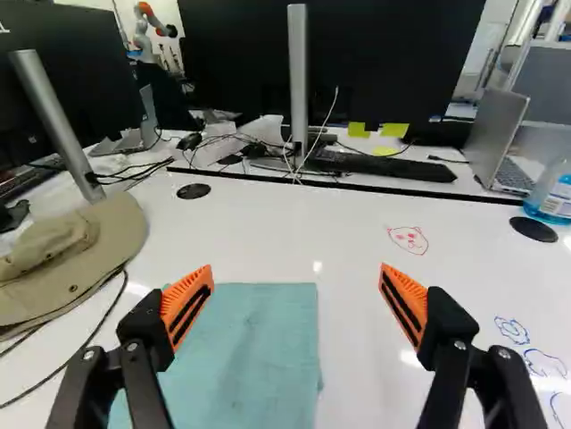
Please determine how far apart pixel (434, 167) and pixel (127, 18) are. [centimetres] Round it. 539 cm
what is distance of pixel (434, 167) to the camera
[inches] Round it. 26 in
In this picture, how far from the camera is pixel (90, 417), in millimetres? 82 mm
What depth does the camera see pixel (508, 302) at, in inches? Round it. 13 in
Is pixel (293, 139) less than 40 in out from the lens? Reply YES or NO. YES
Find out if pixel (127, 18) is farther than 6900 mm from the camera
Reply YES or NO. NO
